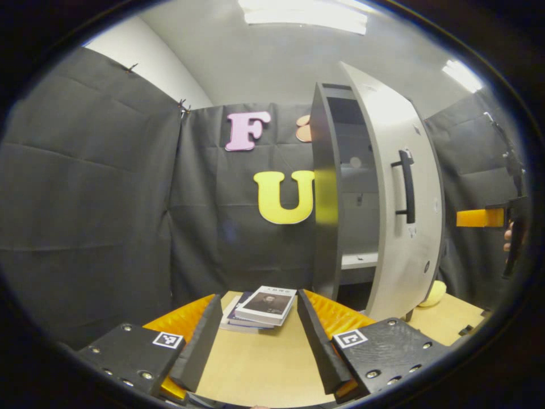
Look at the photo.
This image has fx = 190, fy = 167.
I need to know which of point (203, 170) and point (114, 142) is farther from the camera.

point (203, 170)

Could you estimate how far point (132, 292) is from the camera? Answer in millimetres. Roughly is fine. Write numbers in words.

five hundred sixty-four millimetres

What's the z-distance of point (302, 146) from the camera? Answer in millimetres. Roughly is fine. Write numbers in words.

one thousand forty-five millimetres

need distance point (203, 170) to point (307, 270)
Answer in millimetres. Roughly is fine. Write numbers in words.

nine hundred one millimetres

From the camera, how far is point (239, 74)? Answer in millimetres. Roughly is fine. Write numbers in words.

one thousand seven hundred seventy-seven millimetres

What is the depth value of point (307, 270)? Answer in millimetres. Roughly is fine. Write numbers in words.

nine hundred fifty millimetres

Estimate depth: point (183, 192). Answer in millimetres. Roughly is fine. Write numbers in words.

nine hundred sixty-five millimetres

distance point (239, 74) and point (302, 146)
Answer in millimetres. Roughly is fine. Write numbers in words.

one thousand eight hundred eleven millimetres

